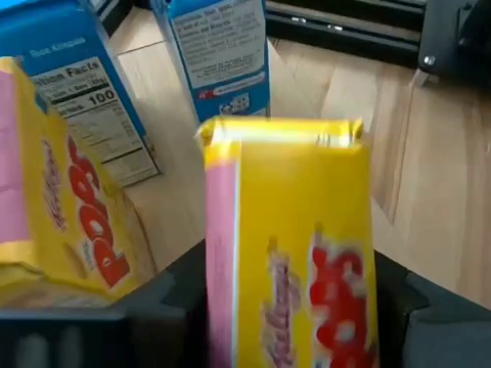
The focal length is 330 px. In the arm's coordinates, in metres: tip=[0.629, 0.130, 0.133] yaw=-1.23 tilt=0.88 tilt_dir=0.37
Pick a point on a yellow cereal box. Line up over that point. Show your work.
Yellow cereal box: pixel (292, 245)
Going straight down, the gripper lands at: (281, 244)
Error right in the image ≈ -0.001 m
Error up in the image ≈ -0.017 m
Image right, in the arm's axes = (cos(yaw), sin(yaw)) = (cos(-1.23), sin(-1.23)) = (0.334, -0.942)
Image up, in the arm's axes = (-sin(yaw), cos(yaw)) = (0.942, 0.334)
Move = error right * image right + error up * image up = -0.001 * (0.334, -0.942) + (-0.017) * (0.942, 0.334) = (-0.016, -0.005) m
Target = tip + move = (0.629, 0.130) + (-0.016, -0.005) = (0.613, 0.125) m
Distance to move = sqrt((-0.016)^2 + (-0.005)^2) = 0.017 m
Lined up before the move (within 0.02 m)? 0.017 < 0.02, so yes
